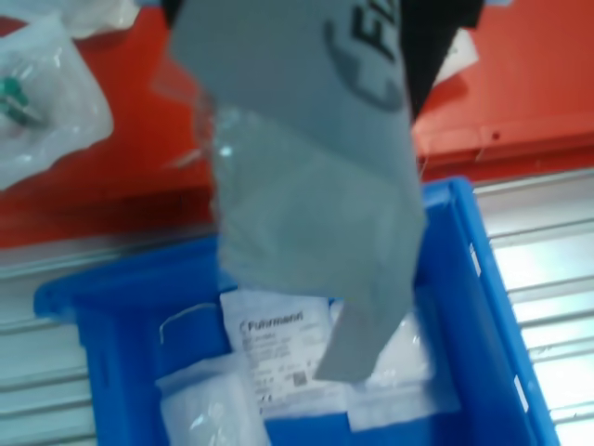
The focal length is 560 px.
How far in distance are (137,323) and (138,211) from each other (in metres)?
0.074

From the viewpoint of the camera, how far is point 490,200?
0.407 m

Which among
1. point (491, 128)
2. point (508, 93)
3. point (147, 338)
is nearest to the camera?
point (491, 128)

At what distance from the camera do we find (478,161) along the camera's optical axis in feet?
1.207

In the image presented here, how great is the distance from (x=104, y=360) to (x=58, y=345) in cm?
9.0

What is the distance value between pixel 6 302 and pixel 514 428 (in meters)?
0.346

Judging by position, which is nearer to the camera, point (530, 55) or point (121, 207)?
point (121, 207)

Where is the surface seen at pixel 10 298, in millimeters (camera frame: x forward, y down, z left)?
(414, 59, 208)

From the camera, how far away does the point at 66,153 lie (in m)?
0.436

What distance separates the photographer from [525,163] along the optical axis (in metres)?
0.393

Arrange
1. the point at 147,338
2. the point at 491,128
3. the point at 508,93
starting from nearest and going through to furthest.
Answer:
1. the point at 491,128
2. the point at 147,338
3. the point at 508,93

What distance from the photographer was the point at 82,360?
15.65 inches

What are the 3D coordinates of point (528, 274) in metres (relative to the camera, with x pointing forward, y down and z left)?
(0.390, 0.039, -0.158)

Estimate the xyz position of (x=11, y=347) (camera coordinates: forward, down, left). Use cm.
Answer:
(40.4, 9.3, 20.2)

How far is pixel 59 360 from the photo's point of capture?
39.9 cm

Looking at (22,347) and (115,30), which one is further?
(115,30)

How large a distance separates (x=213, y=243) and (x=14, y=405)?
21.8 cm

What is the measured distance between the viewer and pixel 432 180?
0.380 meters

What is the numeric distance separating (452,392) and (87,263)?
0.269 meters

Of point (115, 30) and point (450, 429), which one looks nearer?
point (450, 429)

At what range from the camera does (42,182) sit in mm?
433

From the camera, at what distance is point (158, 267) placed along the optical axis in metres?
0.291

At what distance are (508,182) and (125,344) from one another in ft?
0.927
